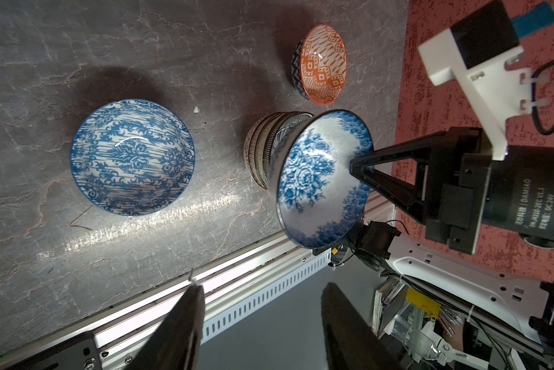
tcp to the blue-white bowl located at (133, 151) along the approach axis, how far Approximately 19.5 centimeters.
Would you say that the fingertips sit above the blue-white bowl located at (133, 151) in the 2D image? No.
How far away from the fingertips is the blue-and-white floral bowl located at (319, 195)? About 16.9 centimeters from the blue-and-white floral bowl located at (319, 195).
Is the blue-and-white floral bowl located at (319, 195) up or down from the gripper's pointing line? For pointing at the blue-and-white floral bowl located at (319, 195), the required vertical shift in the gripper frame is down.
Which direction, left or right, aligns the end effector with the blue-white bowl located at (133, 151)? left
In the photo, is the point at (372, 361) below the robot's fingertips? Yes.
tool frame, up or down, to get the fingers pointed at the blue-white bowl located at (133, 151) To aim directly at the blue-white bowl located at (133, 151), the end effector must shift, in its own frame, down.
